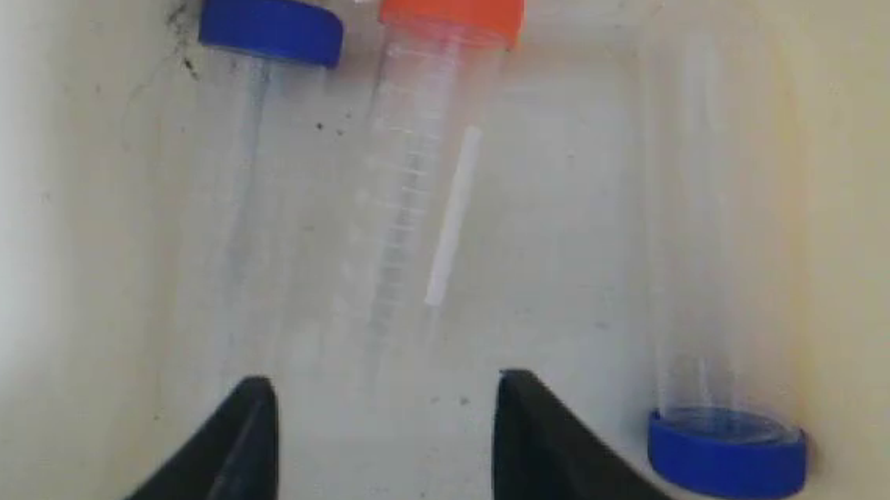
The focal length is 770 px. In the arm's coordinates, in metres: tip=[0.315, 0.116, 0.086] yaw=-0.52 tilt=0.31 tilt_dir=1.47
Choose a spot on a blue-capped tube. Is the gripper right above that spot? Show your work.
Blue-capped tube: pixel (269, 27)
Going straight down, the gripper lands at: (421, 318)
Gap right in the image: about -0.036 m
Gap up in the image: about 0.074 m
Image right, in the arm's axes = (cos(yaw), sin(yaw)) = (cos(-0.52), sin(-0.52)) = (0.868, -0.497)
Image up, in the arm's axes = (-sin(yaw), cos(yaw)) = (0.497, 0.868)
Move = gap right * image right + gap up * image up = -0.036 * (0.868, -0.497) + 0.074 * (0.497, 0.868) = (0.006, 0.082) m
New position = tip + move = (0.315, 0.116) + (0.006, 0.082) = (0.321, 0.198) m
Distance to move = sqrt(0.006^2 + 0.082^2) = 0.082 m
Lined up (within 0.02 m)? 0.082 >= 0.02, so no
